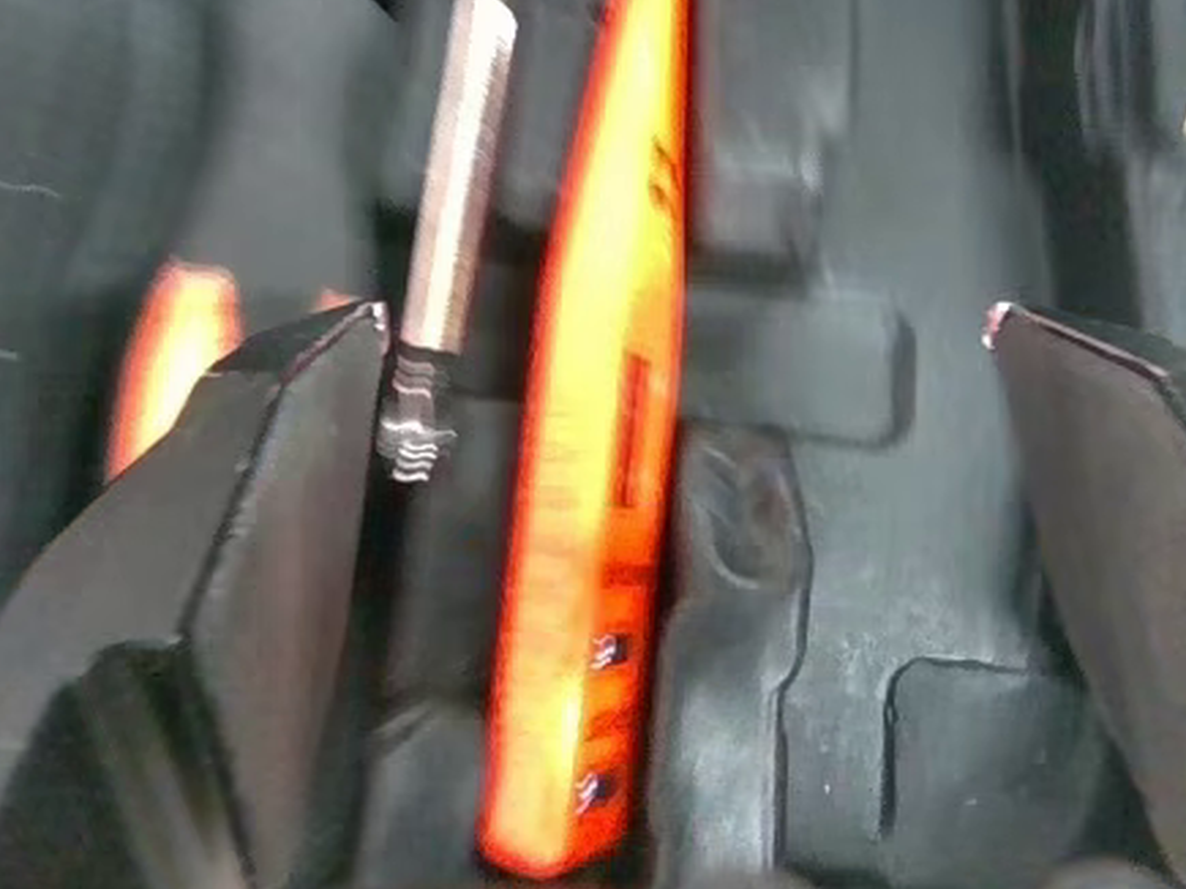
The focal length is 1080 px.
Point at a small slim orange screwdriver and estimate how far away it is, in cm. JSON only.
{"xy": [598, 451], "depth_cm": 11.1}
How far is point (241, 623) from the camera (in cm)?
6.6
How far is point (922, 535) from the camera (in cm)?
12.8
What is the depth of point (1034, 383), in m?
0.101
